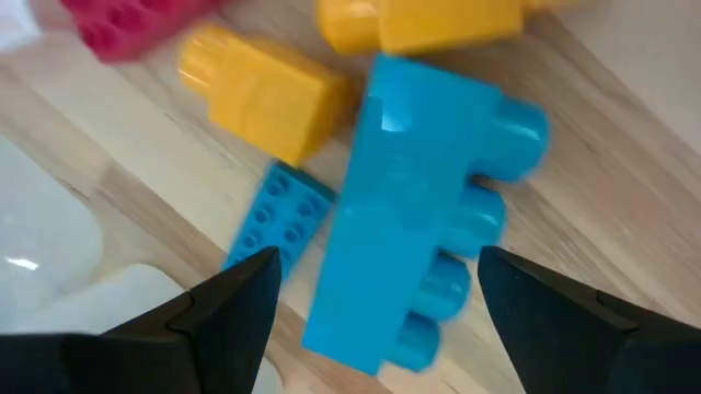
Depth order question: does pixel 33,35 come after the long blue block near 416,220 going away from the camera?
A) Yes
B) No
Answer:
A
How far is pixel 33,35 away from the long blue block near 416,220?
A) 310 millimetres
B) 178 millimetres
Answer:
B
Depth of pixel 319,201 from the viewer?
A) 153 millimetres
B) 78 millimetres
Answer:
A
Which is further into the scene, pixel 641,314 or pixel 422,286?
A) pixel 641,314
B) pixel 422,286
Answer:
B
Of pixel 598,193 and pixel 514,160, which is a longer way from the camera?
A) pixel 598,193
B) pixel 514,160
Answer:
A
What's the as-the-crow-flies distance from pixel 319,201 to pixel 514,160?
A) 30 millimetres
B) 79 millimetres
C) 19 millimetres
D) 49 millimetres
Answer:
B
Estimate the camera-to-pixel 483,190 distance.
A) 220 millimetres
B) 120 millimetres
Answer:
B
